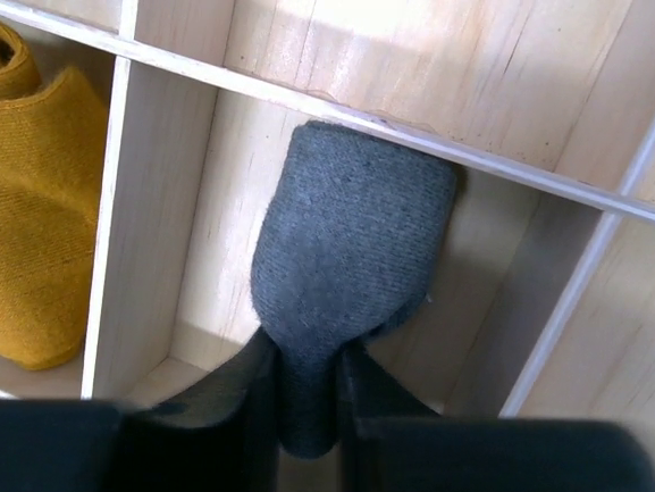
Query: To find the fabric @ x=36, y=139 in a copy of this photo rotated 180 degrees, should you look on the left or right?
Result: right
Query: To centre the fabric @ x=36, y=139, which direction would be productive to pan, left or right?
Result: left
